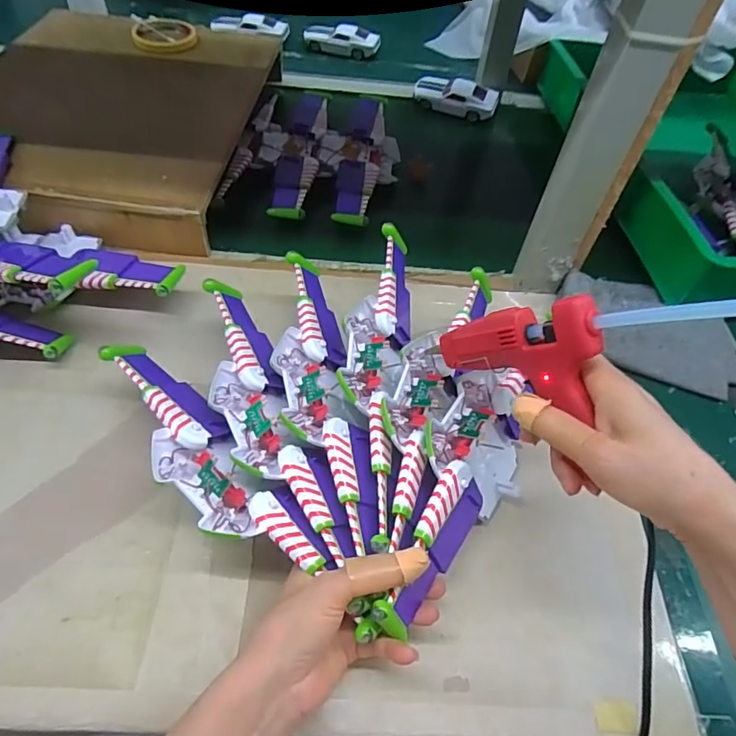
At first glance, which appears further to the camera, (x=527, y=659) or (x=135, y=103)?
(x=135, y=103)

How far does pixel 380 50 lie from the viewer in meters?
0.92

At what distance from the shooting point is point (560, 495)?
432mm

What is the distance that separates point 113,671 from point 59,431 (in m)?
0.19

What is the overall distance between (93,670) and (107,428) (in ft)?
0.60

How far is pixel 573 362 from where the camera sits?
30.2 cm

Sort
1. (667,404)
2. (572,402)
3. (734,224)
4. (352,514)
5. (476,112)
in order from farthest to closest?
(476,112)
(734,224)
(667,404)
(352,514)
(572,402)

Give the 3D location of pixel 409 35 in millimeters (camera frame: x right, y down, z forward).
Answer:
(79, -633, 970)

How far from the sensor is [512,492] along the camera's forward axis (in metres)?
0.41

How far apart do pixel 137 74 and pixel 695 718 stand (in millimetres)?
896

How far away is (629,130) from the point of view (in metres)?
0.42

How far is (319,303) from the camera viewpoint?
466 millimetres

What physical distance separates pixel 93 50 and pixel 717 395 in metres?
0.90

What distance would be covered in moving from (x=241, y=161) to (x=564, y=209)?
0.41 meters

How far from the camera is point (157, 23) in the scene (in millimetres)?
770

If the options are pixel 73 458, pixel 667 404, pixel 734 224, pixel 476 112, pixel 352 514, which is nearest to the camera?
pixel 352 514

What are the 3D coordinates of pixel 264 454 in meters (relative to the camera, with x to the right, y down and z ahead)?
(-0.075, 0.063, 0.368)

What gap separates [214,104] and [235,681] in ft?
2.09

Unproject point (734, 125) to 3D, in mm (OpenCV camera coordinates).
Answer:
(606, -401, 841)

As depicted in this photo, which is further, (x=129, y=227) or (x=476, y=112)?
(x=476, y=112)

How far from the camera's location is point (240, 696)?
277mm

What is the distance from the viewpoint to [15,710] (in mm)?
320
